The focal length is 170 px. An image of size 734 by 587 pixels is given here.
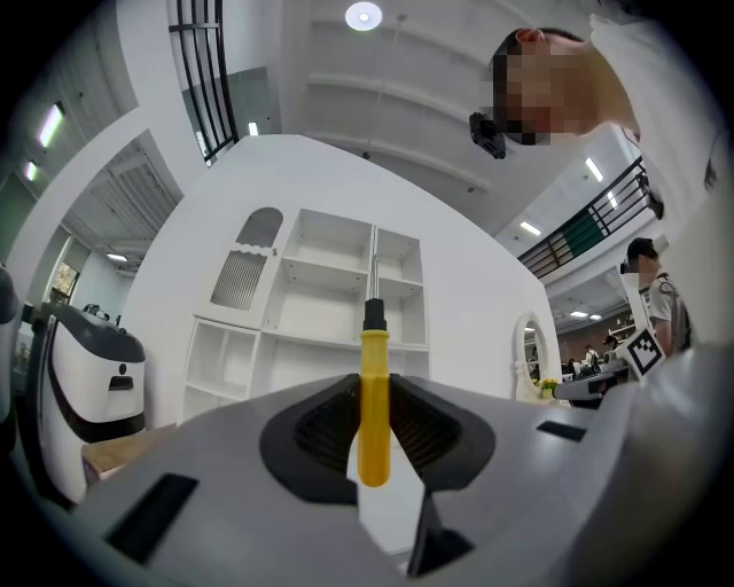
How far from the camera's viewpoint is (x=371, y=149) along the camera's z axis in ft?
12.385

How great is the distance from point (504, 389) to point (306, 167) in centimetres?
253.0

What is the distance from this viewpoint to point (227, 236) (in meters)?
0.642

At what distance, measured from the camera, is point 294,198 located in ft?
3.985

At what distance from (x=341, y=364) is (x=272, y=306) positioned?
0.450 metres

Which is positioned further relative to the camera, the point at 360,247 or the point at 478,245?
the point at 478,245

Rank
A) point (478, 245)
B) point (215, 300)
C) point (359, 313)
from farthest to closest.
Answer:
1. point (478, 245)
2. point (359, 313)
3. point (215, 300)

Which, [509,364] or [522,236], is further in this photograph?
[522,236]

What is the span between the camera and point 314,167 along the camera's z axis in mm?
1435

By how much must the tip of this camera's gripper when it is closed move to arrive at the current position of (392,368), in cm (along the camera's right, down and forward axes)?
(11.9, 36.9, 79.0)

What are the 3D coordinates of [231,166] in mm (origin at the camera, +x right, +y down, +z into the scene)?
(-1431, -1297, 1262)

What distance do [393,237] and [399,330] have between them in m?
0.538

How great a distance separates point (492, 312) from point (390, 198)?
1.306 m

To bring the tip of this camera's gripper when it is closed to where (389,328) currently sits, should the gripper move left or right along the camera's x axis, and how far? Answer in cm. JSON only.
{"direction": "right", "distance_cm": 10.3}

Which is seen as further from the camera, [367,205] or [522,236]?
[522,236]

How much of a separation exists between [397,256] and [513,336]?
1.179 meters

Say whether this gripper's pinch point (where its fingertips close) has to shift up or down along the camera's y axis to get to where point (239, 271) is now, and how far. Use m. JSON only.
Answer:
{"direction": "up", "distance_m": 0.139}

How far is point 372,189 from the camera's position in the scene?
1449 millimetres

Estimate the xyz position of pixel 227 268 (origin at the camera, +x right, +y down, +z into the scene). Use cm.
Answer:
(-58.6, -9.6, 59.4)

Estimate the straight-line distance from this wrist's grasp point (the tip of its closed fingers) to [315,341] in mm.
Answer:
590

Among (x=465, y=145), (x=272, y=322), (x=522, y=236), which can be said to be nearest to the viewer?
(x=272, y=322)

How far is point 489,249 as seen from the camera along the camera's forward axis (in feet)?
4.989

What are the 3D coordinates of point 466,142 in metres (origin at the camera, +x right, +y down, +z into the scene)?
(2.438, -3.786, 3.217)

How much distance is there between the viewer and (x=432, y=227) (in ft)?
4.646

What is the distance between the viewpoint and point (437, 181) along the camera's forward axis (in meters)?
4.395

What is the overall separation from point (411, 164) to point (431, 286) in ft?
15.084

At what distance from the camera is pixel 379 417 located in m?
0.089
